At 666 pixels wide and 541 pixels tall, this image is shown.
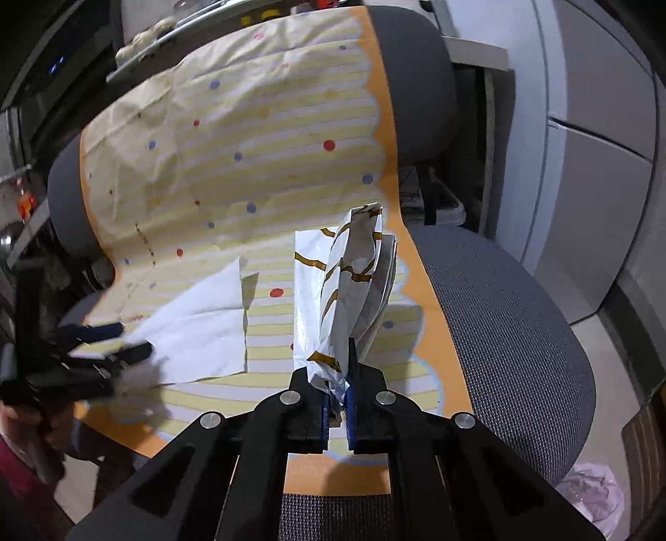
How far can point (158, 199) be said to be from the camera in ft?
1.09

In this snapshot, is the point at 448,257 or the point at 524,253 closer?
the point at 448,257

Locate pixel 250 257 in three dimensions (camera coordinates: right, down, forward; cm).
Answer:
(-11.9, -3.6, 34.5)

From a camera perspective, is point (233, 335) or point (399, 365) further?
point (233, 335)

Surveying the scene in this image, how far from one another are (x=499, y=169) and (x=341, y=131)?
1.379 ft

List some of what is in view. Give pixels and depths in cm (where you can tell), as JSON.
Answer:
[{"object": "pale plastic bag", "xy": [595, 491]}, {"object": "grey office chair", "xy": [500, 300], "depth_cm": 20.0}]

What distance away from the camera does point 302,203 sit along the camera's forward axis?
1.155 feet

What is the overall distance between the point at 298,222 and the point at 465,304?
0.848ft

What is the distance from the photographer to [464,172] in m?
0.54

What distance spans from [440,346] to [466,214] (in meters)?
0.52

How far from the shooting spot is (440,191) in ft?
1.99

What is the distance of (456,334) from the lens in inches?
7.43

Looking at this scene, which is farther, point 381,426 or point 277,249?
point 277,249

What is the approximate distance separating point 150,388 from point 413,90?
0.45m

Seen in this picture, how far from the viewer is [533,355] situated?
0.497ft

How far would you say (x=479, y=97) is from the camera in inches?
13.62

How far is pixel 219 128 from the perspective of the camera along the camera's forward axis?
0.901 feet

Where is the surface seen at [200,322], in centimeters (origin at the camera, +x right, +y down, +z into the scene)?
(-14.4, 4.1, 24.4)
